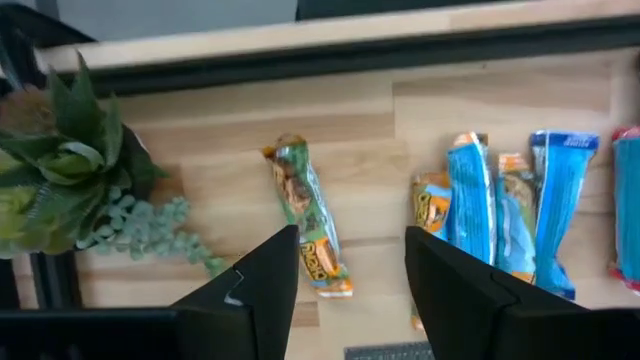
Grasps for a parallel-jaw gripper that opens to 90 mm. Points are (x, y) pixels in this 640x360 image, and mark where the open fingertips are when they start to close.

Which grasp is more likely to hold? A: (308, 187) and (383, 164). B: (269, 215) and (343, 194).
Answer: B

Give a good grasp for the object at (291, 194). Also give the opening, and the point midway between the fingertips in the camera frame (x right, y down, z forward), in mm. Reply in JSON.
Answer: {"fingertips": [[278, 217], [338, 208]], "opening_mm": 48, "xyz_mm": [-11, 24, 259]}

